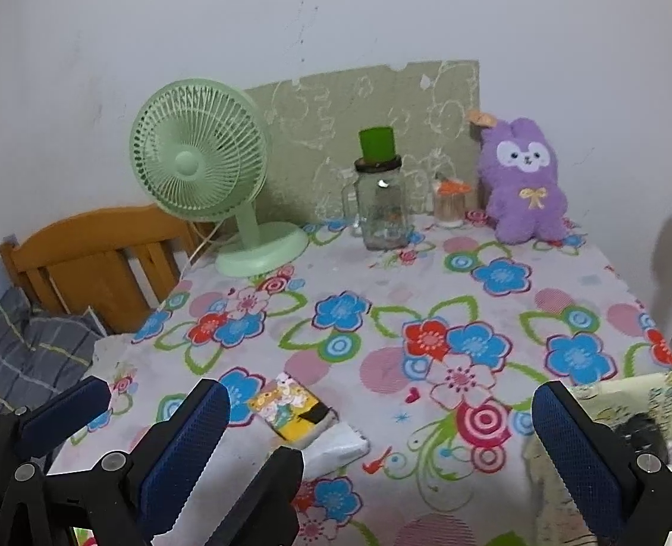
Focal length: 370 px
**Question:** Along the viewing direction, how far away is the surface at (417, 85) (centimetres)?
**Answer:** 57 centimetres

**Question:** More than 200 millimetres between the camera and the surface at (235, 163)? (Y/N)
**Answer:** Y

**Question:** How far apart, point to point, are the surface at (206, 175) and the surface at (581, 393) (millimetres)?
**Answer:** 482 millimetres

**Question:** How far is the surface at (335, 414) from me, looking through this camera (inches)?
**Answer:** 12 inches

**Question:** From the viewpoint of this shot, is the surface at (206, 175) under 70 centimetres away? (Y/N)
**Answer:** Y

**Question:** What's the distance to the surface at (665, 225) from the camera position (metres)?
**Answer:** 0.58 metres

